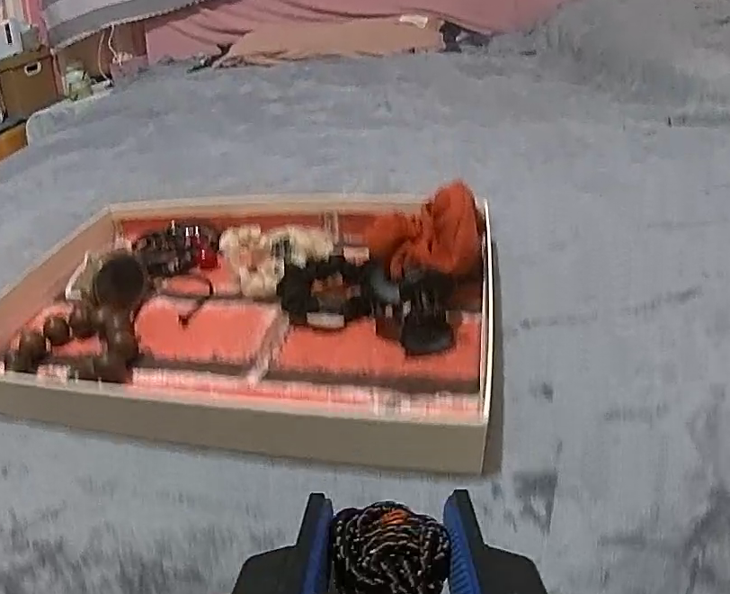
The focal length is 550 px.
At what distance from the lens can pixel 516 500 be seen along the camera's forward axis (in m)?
0.210

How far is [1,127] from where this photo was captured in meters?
1.706

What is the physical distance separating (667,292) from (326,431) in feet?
0.832

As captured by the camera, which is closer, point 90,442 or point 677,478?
point 677,478

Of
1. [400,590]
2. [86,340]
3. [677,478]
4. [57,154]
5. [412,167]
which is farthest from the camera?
[57,154]

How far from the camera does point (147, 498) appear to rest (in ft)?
0.721

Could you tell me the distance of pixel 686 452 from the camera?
0.215 metres

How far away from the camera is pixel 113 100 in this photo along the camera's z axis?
4.115ft

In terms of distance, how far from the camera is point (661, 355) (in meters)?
0.278

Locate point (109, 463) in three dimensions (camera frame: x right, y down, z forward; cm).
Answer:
(-12.3, 7.6, 23.8)

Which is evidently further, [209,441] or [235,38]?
[235,38]

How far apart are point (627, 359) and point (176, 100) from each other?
107.4 cm

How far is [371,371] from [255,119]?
65.9cm

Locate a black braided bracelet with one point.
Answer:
(388, 551)

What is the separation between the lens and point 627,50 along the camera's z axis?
37.42 inches

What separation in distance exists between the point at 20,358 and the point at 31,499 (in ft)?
0.393

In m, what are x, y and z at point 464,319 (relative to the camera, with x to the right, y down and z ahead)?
(0.059, 0.013, 0.327)

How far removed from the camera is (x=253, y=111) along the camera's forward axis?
903 millimetres
